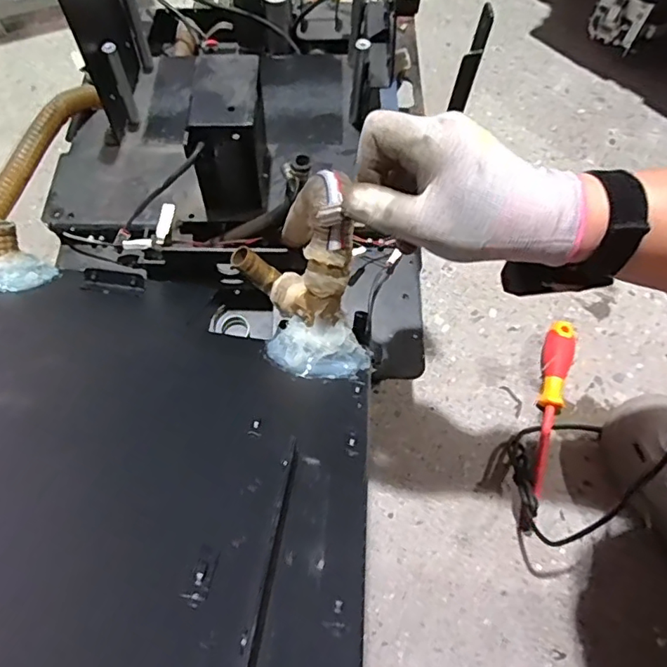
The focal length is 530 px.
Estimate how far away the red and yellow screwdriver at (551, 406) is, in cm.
63.0
